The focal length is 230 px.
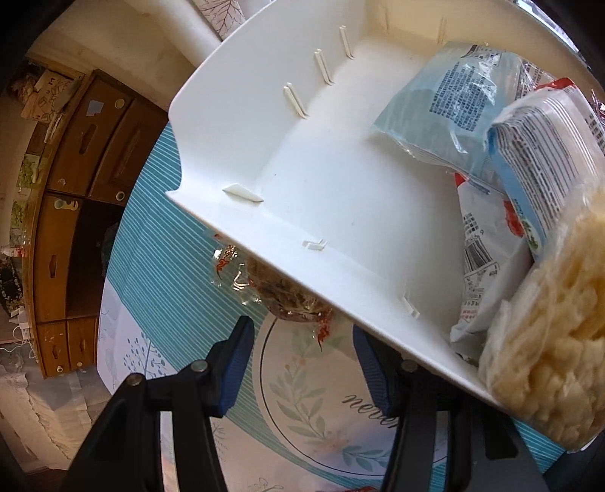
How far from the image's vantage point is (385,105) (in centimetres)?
12.9

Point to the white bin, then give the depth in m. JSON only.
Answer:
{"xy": [303, 159], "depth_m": 0.143}

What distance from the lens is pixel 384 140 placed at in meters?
0.130

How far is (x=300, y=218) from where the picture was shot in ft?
0.465

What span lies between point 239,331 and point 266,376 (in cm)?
7.5

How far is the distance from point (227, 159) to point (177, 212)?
90 millimetres

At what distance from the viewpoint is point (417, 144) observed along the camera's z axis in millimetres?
107

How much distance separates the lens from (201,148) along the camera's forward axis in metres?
0.098

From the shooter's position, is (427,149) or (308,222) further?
(308,222)

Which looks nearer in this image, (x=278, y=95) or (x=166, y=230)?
(x=278, y=95)

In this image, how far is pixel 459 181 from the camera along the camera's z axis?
0.100 meters

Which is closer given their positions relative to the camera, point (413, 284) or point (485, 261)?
point (485, 261)

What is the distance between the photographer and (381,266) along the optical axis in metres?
0.129

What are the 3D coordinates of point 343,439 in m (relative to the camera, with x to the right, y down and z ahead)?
(0.031, 0.137, 0.136)

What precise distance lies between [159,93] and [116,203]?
0.556 meters

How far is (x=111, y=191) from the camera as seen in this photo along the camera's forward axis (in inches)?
20.72

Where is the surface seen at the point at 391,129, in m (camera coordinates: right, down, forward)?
(0.053, -0.079, 0.116)

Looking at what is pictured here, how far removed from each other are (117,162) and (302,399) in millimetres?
780
